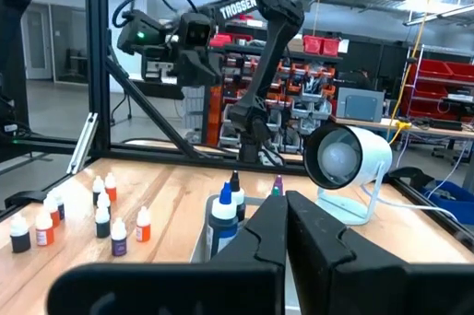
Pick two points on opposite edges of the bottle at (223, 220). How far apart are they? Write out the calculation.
Physical size ≈ 3.2 cm
Edge pixels: (208, 220), (237, 220)
Apparent size = 237 − 208 = 29 px
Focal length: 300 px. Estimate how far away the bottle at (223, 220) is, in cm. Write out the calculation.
Depth = focal length × physical size ÷ apparent size = 300 × 3.2 ÷ 29 = 33.1 cm
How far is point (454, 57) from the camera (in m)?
4.490
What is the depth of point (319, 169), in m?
0.531
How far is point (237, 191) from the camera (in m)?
0.367
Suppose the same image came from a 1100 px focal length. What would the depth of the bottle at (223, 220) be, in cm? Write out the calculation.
Depth = focal length × physical size ÷ apparent size = 1100 × 3.2 ÷ 29 = 121.4 cm
